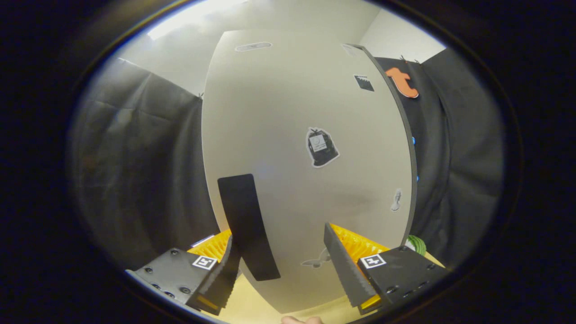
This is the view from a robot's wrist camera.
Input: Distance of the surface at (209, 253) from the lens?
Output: 81mm
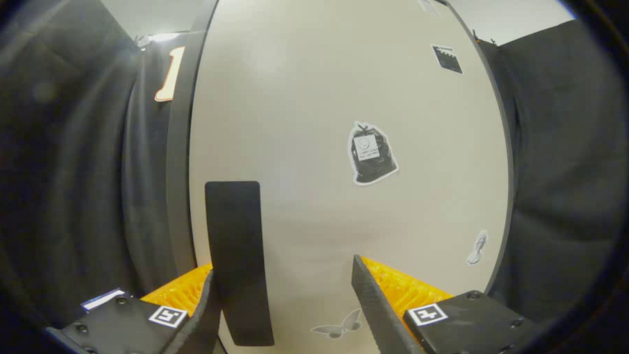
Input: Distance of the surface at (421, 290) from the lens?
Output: 98mm
